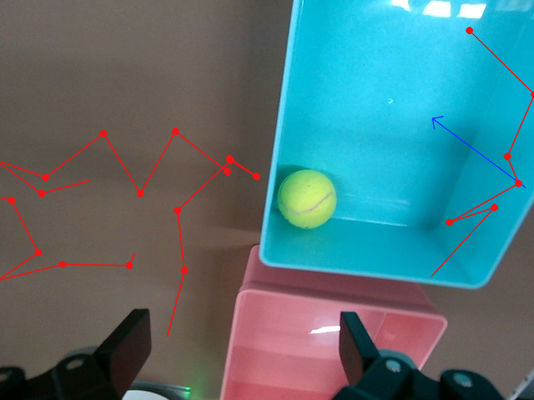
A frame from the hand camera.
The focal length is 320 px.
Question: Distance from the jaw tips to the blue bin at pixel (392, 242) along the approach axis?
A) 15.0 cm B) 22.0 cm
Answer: B) 22.0 cm

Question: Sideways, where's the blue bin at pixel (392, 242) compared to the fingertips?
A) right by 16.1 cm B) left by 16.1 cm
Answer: A) right by 16.1 cm

